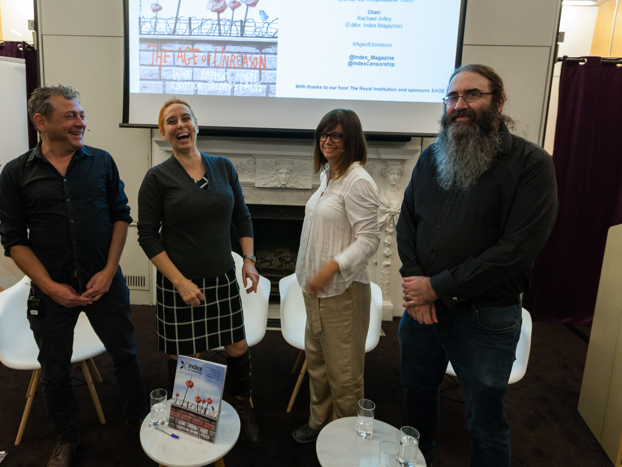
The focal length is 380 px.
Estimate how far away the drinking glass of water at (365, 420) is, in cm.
125.2
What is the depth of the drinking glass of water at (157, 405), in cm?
129.5
